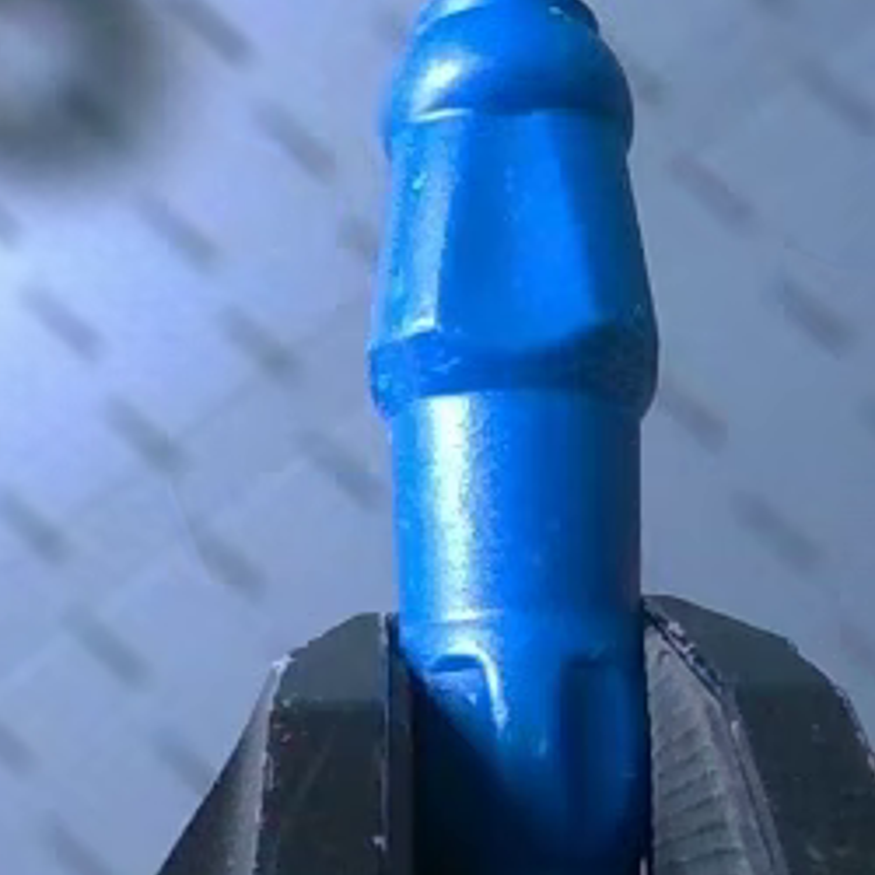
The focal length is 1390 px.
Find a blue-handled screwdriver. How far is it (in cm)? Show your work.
Location: (505, 386)
Edges: (398, 625), (643, 620)
Apparent span = √((643 - 398)² + (625 - 620)²) = 245 px
Real span ≈ 1.7 cm
Depth = focal length × real span / apparent span = 1390 × 1.7 / 245 = 9.6 cm
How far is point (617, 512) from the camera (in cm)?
9.6
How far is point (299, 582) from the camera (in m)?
0.25
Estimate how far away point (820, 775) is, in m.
0.07
